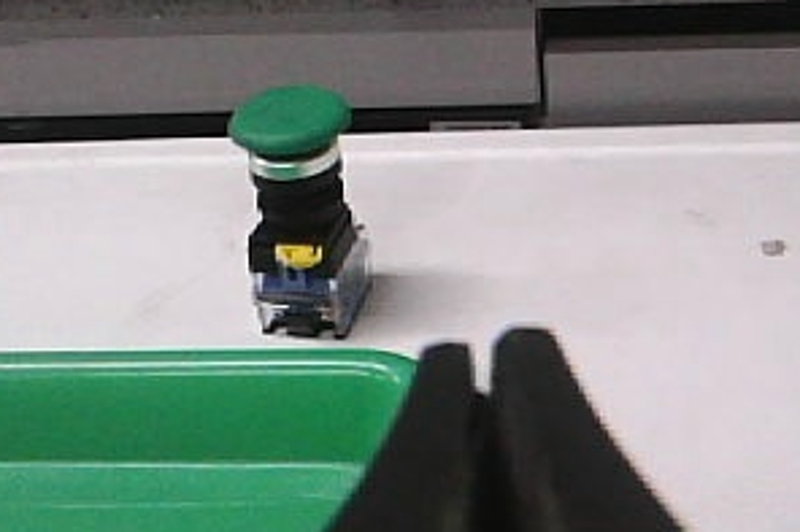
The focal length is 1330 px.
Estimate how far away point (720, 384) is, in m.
0.406
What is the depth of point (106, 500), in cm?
37.9
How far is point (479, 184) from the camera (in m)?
0.523
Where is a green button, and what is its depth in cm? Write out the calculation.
Pixel: (287, 120)
Opposite edges: (231, 121), (347, 121)
Apparent size = 347 − 231 = 116 px
Actual size ≈ 3.7 cm
Distance from the camera = focal length × actual size / apparent size = 1330 × 3.7 / 116 = 42.4 cm
